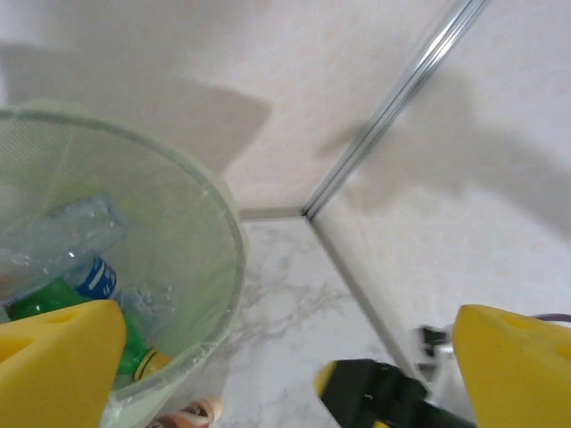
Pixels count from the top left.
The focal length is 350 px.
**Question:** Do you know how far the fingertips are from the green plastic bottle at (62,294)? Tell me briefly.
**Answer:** roughly 342 millimetres

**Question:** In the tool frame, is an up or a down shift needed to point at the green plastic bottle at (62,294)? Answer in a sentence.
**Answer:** It's down in the gripper's frame.

